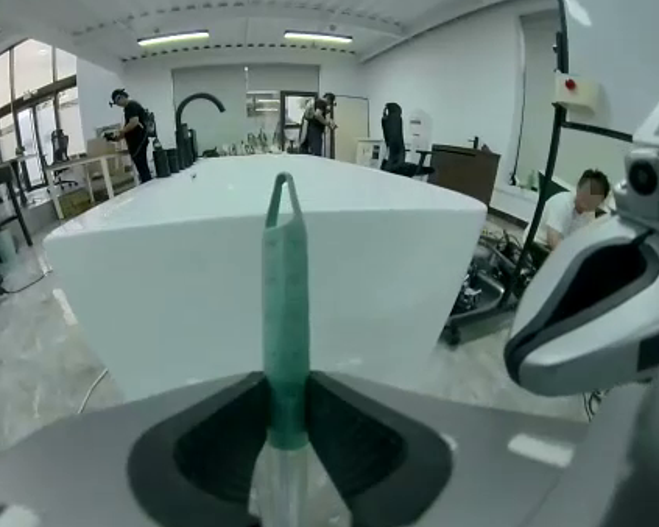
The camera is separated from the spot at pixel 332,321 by 0.350m.
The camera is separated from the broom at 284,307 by 0.096m.
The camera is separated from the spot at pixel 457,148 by 2.590m.
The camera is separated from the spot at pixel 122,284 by 0.216m.
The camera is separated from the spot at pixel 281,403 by 0.094m.
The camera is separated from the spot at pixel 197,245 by 0.234m.
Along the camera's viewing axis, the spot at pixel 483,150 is 2.459m out.
